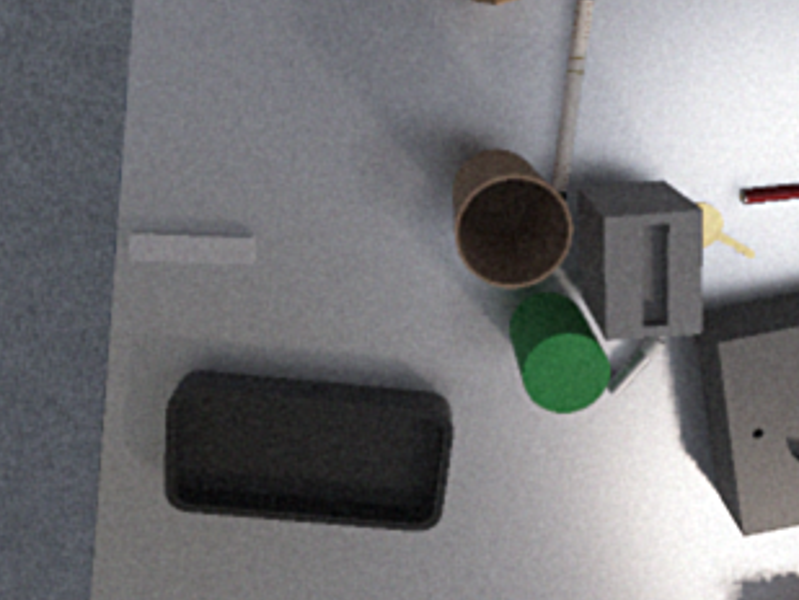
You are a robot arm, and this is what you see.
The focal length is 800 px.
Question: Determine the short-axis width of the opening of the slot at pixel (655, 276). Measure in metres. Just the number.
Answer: 0.014

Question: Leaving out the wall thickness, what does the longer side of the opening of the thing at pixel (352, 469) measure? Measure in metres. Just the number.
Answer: 0.161

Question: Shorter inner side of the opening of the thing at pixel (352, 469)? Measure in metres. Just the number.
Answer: 0.074

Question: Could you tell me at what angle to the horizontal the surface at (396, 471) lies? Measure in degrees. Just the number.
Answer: 0

